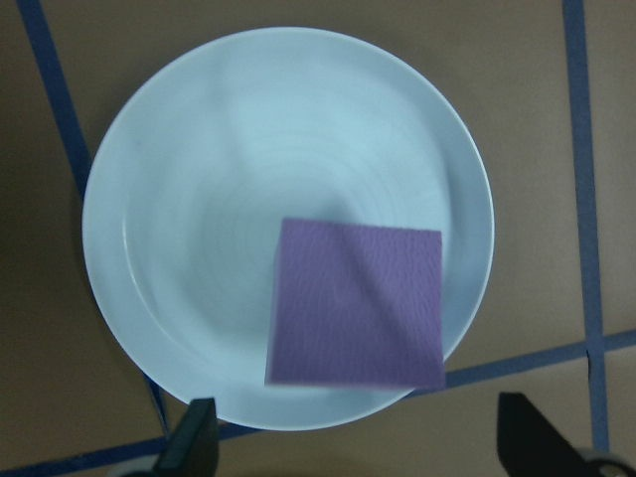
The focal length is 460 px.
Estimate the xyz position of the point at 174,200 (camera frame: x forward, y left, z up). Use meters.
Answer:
(0.227, 0.073, 0.019)

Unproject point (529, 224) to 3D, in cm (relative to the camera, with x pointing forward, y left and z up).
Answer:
(25.5, -11.5, 0.8)

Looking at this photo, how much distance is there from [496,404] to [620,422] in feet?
0.29

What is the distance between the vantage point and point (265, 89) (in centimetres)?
21.9

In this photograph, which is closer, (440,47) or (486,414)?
(440,47)

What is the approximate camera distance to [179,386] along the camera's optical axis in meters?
0.24

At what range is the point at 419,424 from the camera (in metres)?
0.27

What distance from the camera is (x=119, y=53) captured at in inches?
8.46

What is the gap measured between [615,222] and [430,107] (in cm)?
13.3

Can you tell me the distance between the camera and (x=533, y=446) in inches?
4.75

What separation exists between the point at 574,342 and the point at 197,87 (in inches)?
10.04

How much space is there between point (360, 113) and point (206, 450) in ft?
0.54

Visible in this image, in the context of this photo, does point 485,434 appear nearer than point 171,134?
No

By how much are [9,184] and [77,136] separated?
0.04 meters

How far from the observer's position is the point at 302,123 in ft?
0.74

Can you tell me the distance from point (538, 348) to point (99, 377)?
25.0 cm

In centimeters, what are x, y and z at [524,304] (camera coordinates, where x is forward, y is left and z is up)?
(26.6, -11.7, -3.9)

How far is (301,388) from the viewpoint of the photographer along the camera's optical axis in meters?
0.25

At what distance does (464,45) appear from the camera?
23.1cm

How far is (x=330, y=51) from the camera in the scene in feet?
0.70
